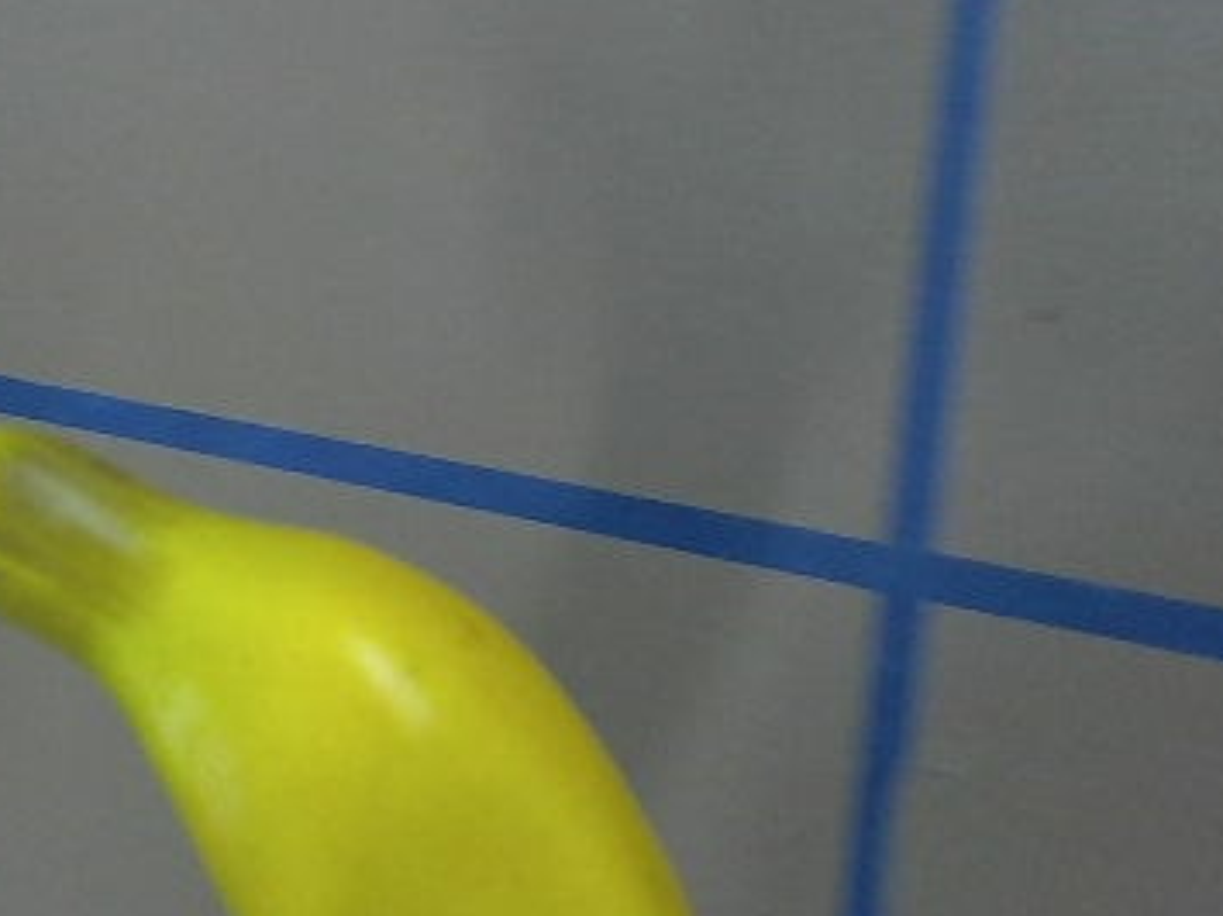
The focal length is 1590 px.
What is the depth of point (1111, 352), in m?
0.322
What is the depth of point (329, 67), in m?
0.402
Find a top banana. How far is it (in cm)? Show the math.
Location: (435, 859)
Edges: (218, 888), (538, 667)
Span in pixels = √((538 − 218)² + (888 − 667)²) = 389 px
True span ≈ 3.4 cm
Depth = focal length × true span / span in pixels = 1590 × 3.4 / 389 = 13.9 cm
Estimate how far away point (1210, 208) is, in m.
0.317
